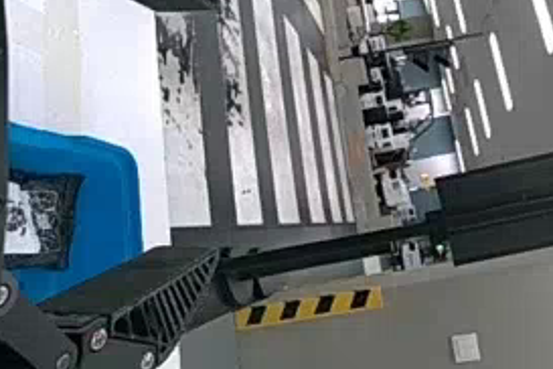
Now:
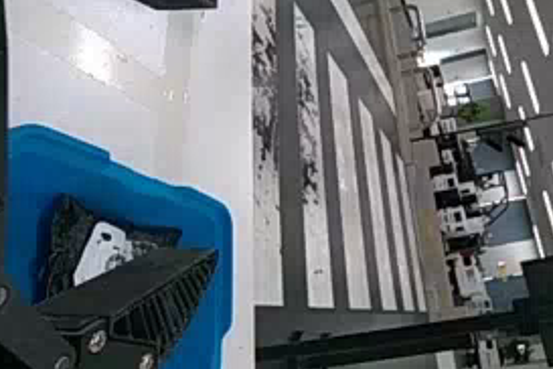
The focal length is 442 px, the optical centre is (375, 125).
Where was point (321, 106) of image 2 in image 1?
[243, 24]
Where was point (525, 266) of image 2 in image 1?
[439, 182]
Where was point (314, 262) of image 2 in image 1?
[242, 183]
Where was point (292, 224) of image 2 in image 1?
[217, 146]
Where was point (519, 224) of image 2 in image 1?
[443, 138]
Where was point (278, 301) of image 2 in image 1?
[206, 221]
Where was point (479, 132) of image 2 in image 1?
[406, 51]
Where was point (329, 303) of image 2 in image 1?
[258, 220]
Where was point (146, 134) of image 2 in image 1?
[33, 78]
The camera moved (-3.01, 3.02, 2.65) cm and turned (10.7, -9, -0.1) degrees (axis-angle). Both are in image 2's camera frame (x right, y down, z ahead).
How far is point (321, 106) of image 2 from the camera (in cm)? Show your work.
Same point in image 1: (243, 24)
Lens distortion: small
Corrected for the turn = (243, 24) rotated by (-10.7, 9, 0.1) degrees = (318, 110)
Parallax in y = 110 - 106 = 4 px, too small to triangulate
Estimated depth: about 358.6 cm
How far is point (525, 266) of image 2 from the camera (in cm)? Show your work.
Same point in image 1: (439, 182)
Lens distortion: small
Corrected for the turn = (439, 182) rotated by (-10.7, 9, 0.1) degrees = (517, 273)
Parallax in x = 517 - 525 = -8 px, too small to triangulate
Estimated depth: about 156.5 cm
